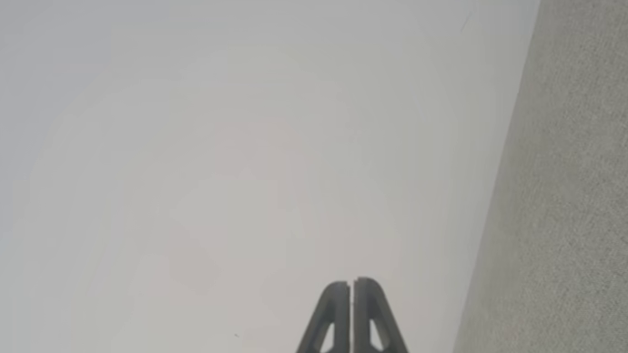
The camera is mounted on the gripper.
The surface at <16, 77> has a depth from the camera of 18.4 in.
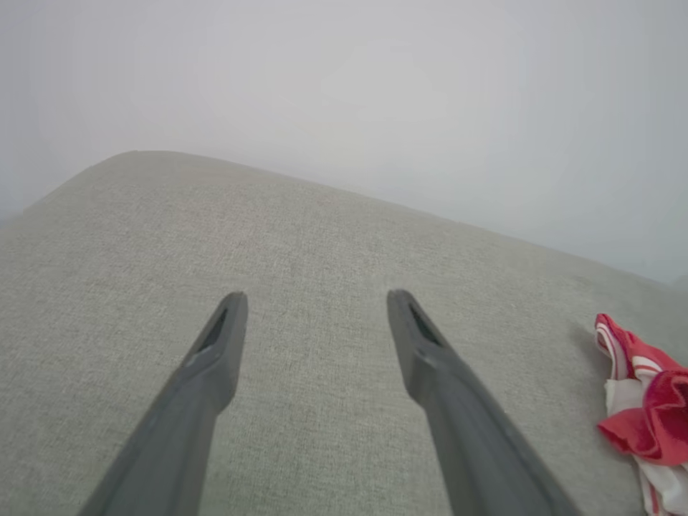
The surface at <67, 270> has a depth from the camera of 9.6 in.
